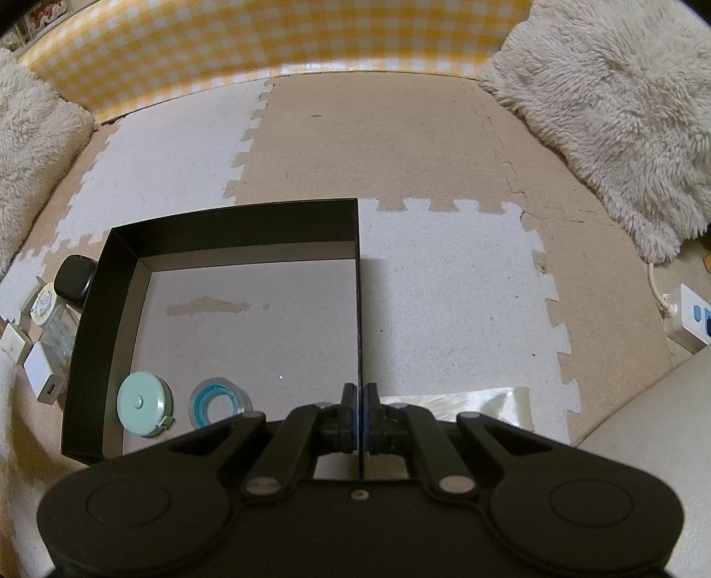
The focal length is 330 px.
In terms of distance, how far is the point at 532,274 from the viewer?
25.9 cm

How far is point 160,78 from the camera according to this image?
37.1 cm

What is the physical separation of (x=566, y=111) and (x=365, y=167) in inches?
9.66

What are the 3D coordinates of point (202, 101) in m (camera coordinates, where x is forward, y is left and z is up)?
(0.393, 0.248, 0.319)

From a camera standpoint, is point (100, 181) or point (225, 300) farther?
point (100, 181)

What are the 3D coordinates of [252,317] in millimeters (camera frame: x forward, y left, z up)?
(242, 84, -7)

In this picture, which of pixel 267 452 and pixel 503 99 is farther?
pixel 503 99

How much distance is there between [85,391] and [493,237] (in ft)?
1.162

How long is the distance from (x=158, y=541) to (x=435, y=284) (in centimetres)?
24.3

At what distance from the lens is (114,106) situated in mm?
392

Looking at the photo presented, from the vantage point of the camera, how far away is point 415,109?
0.359m

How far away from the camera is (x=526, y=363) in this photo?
22.7cm

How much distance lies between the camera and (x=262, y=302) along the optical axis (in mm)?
247

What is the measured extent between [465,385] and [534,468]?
0.170m

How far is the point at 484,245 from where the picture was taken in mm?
271

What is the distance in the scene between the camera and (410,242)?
0.891ft

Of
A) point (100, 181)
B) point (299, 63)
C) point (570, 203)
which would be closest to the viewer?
point (570, 203)
